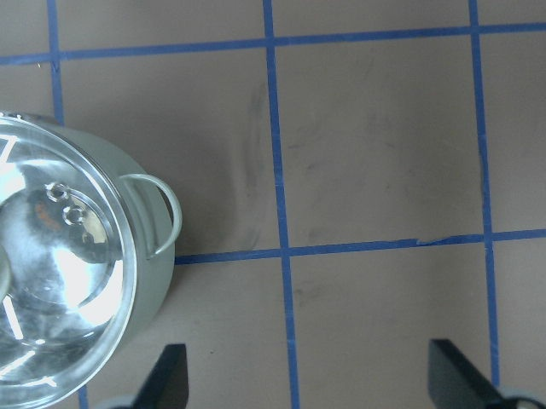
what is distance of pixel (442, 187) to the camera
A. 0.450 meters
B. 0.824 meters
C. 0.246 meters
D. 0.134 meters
A.

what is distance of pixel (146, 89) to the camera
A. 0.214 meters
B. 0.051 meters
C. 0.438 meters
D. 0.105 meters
C.

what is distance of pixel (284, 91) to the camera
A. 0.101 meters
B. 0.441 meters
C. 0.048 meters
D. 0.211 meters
B.

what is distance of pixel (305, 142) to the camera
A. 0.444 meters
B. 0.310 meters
A.

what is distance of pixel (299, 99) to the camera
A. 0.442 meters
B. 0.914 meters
A.

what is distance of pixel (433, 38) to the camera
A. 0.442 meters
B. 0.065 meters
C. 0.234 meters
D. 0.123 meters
A.

